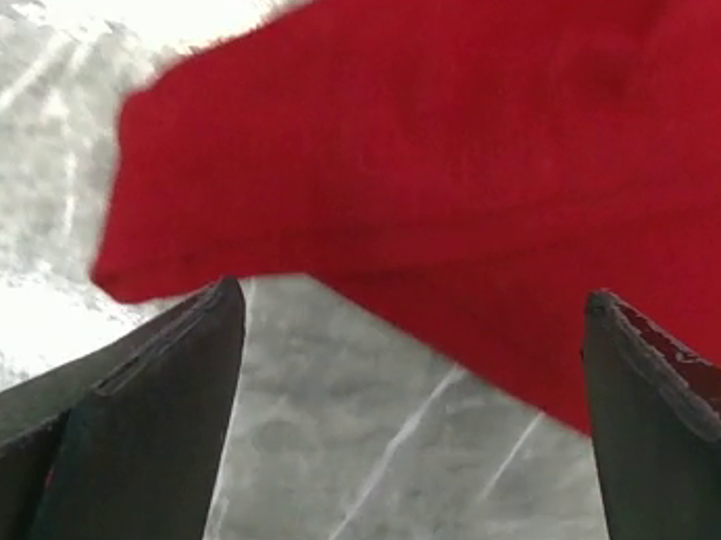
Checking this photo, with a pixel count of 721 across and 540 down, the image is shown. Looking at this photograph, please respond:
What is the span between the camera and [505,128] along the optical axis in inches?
8.24

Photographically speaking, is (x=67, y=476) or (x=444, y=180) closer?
(x=67, y=476)

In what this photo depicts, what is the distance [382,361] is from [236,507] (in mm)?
54

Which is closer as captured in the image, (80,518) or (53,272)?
(80,518)

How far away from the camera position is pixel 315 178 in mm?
206

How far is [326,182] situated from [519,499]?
0.107 m

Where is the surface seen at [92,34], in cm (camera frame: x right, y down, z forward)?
(-6.4, -5.7, 20.0)

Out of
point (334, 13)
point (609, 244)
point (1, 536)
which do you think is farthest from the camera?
point (609, 244)

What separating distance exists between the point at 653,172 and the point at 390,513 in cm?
11.9

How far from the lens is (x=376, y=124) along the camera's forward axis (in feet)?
0.674

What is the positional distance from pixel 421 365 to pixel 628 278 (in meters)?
0.063

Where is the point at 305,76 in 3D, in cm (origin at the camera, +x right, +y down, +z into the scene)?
(-1.3, -4.8, 20.2)

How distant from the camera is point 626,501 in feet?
0.377

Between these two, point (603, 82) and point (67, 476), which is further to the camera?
point (603, 82)

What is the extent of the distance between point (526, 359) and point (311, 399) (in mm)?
60

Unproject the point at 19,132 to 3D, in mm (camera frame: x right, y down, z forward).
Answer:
(-81, -33, 202)

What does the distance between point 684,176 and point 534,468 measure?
0.306ft

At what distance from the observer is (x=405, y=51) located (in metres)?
0.203

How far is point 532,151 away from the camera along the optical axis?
21.1 cm

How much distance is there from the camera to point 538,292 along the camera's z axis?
22.3 cm

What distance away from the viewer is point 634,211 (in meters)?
0.220

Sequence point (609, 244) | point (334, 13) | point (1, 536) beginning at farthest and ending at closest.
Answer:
point (609, 244), point (334, 13), point (1, 536)

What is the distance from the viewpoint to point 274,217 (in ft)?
0.681
